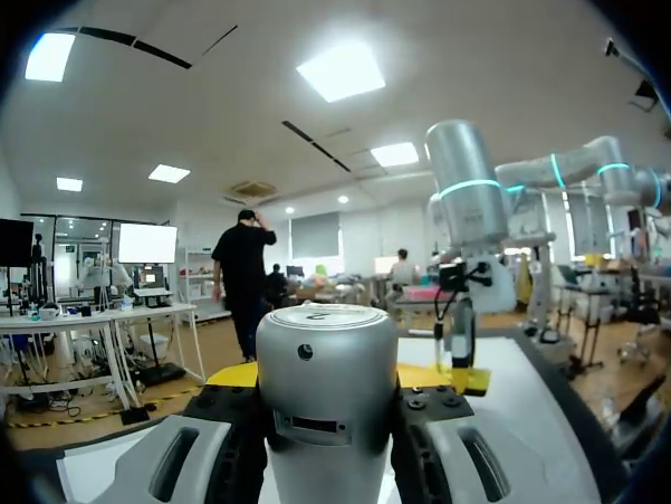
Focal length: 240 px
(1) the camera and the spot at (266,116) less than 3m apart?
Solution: Yes
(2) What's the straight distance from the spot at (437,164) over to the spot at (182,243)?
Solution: The distance separating the spot at (437,164) and the spot at (182,243) is roughly 5.15m.
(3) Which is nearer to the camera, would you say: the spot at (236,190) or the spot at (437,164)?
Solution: Of the spot at (437,164) and the spot at (236,190), the one nearer the lens is the spot at (437,164).
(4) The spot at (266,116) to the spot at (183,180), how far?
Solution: The segment joining the spot at (266,116) and the spot at (183,180) has a length of 2.23m.
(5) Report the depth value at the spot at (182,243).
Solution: Along the camera's viewing axis, the spot at (182,243) is 4.22m out.
